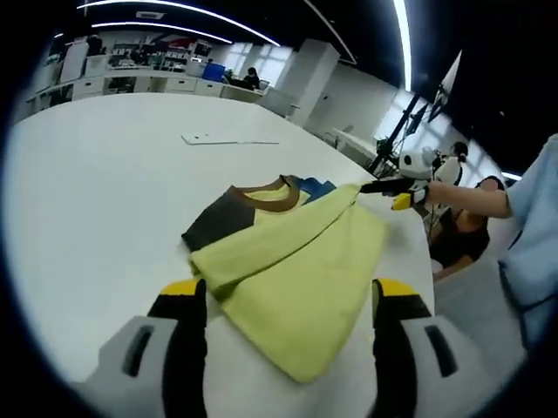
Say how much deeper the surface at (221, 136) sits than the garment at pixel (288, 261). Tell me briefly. Estimated 211 millimeters.
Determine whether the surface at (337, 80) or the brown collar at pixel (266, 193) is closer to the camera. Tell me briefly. Should be the brown collar at pixel (266, 193).
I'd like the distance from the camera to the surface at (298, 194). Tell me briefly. Estimated at 315 millimeters.
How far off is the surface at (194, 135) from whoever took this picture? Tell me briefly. Close to 350 millimeters.
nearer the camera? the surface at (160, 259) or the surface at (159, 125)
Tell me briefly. The surface at (160, 259) is in front.
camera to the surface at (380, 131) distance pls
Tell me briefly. 3917 millimeters, roughly.
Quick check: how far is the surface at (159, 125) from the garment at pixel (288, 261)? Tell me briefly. Roughly 410 millimeters in a straight line.
